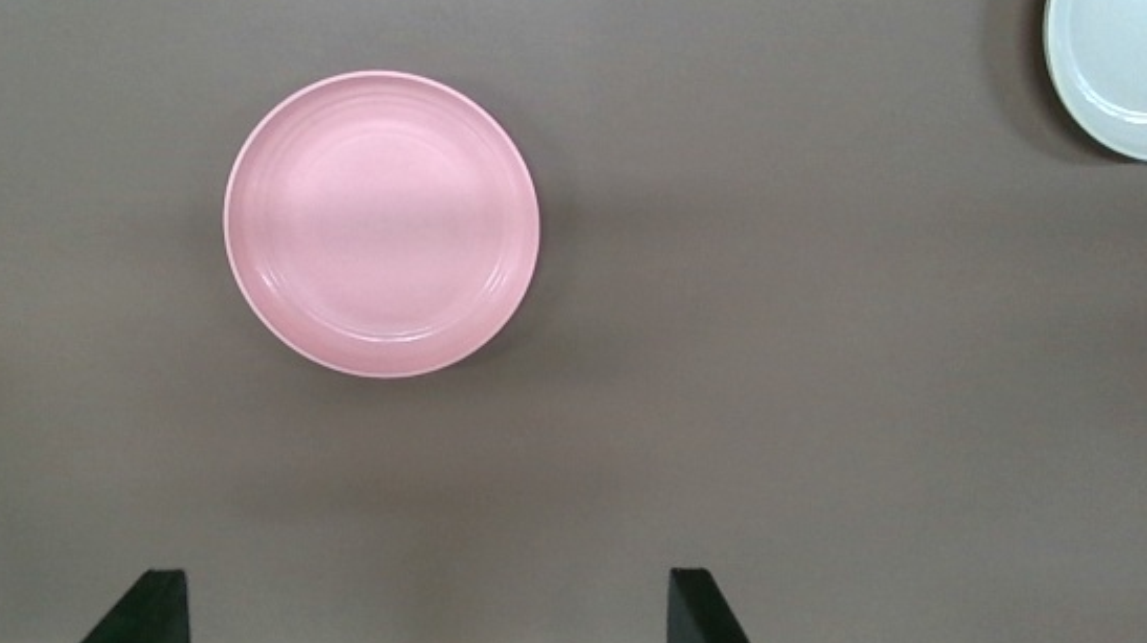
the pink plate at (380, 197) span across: 19.8 cm
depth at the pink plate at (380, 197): 53.1 cm
